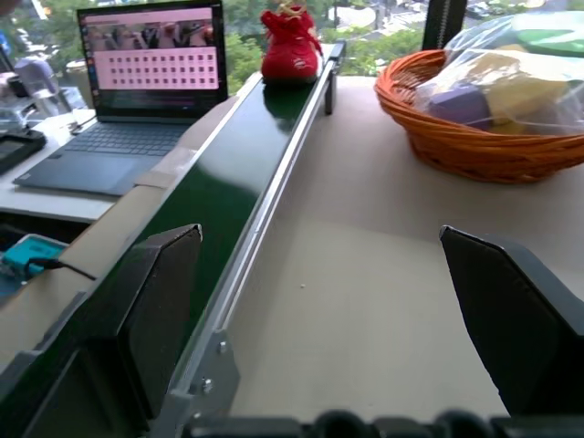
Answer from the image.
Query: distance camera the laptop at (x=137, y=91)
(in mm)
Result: 763 millimetres
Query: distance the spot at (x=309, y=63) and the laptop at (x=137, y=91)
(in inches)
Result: 18.6 inches
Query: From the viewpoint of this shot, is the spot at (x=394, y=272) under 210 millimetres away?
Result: no
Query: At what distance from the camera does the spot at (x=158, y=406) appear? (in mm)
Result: 72 millimetres
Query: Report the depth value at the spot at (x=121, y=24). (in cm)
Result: 71.9 centimetres
